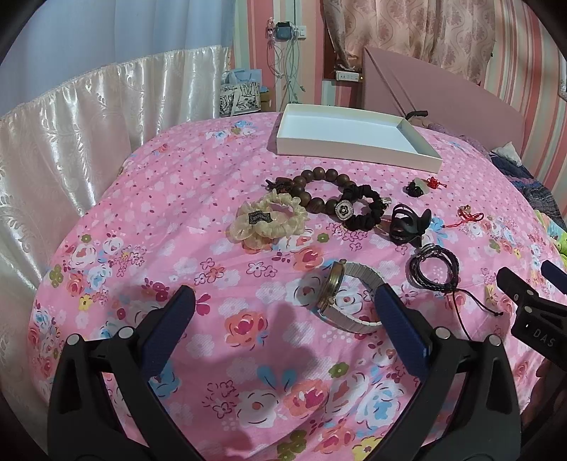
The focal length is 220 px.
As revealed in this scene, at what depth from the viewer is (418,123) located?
3.535 feet

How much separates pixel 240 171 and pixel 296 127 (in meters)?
0.23

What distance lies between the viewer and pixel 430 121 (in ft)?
3.48

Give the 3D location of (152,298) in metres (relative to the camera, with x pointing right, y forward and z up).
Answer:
(-0.131, 0.183, -0.072)

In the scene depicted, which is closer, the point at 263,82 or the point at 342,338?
the point at 342,338

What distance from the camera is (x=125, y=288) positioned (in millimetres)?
183

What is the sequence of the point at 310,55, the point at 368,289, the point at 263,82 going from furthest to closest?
the point at 263,82 → the point at 310,55 → the point at 368,289

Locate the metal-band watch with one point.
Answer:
[349,301]

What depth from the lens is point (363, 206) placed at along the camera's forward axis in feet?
0.92

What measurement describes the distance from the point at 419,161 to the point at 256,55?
118.9 centimetres

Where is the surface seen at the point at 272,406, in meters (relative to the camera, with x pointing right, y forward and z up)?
(-0.008, 0.122, -0.135)

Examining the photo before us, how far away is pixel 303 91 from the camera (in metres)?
1.18

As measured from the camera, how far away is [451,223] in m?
0.26

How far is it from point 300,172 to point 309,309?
0.725 ft

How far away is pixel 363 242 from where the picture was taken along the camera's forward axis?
23.7cm

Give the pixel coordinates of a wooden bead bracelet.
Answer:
[319, 191]

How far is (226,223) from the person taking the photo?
26.2 centimetres

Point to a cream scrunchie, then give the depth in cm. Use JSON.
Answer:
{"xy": [273, 216], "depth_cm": 25.3}

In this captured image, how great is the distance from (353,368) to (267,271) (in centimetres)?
12.3

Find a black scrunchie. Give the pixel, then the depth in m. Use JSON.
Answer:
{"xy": [361, 207], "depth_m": 0.280}

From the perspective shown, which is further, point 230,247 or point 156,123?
point 156,123

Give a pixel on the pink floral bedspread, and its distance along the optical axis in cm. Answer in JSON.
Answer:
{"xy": [177, 220], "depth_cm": 26.3}
